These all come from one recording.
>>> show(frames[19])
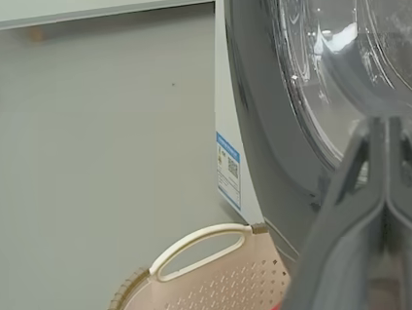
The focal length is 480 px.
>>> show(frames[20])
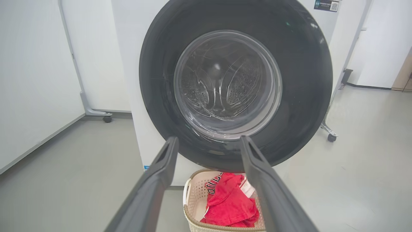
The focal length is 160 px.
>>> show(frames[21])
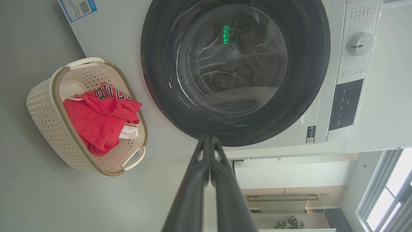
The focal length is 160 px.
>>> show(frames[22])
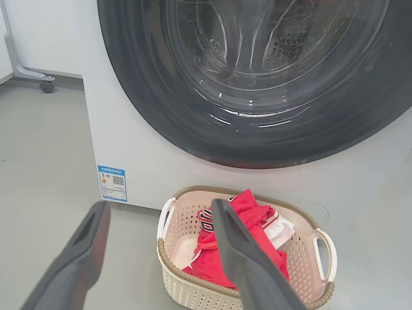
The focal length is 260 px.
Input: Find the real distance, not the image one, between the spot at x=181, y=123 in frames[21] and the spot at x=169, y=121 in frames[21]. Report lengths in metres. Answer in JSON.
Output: {"result_m": 0.040}
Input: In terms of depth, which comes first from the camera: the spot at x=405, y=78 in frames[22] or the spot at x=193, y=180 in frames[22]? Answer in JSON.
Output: {"result": "spot at x=405, y=78 in frames[22]"}
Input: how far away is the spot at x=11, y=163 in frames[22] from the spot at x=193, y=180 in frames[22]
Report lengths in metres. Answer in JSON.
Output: {"result_m": 0.487}
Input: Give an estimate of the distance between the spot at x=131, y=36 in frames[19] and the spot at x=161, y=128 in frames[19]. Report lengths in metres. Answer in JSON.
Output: {"result_m": 0.441}
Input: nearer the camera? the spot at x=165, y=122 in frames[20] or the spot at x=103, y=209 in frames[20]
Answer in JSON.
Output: {"result": "spot at x=165, y=122 in frames[20]"}
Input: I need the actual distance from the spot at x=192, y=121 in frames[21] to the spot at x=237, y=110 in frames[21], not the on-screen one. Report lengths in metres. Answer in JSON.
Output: {"result_m": 0.125}
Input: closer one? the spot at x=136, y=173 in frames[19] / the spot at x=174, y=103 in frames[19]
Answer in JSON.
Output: {"result": "spot at x=136, y=173 in frames[19]"}
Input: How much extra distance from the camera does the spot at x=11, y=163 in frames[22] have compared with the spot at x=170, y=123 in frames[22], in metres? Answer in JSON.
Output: {"result_m": 0.191}
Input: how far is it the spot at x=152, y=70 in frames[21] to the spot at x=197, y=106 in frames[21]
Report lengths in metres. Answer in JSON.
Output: {"result_m": 0.145}
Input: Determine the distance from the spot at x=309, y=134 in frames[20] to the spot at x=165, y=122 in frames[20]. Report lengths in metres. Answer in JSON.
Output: {"result_m": 0.336}
